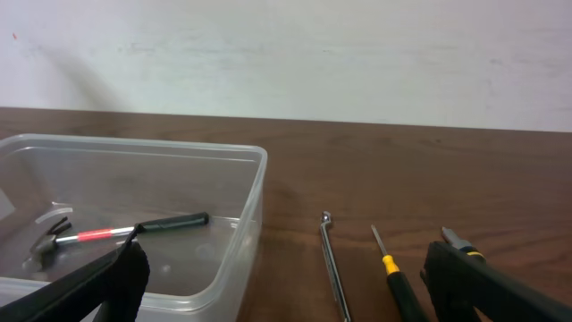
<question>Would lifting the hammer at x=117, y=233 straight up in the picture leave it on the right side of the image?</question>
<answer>No.</answer>
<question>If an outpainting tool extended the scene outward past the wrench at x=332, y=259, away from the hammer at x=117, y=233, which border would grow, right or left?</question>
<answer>Right.</answer>
